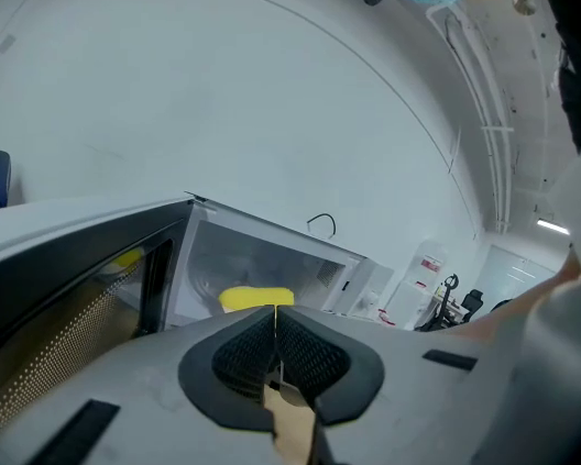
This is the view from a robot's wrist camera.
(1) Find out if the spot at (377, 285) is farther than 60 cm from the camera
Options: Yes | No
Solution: No
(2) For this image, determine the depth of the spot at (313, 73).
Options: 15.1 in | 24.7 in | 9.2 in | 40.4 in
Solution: 24.7 in
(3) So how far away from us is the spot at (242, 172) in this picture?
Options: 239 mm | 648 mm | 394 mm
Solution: 648 mm
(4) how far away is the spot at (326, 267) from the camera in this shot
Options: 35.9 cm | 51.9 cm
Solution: 35.9 cm
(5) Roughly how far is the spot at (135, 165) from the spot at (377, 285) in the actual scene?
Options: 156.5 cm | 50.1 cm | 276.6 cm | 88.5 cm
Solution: 88.5 cm
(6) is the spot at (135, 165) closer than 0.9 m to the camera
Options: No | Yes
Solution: Yes
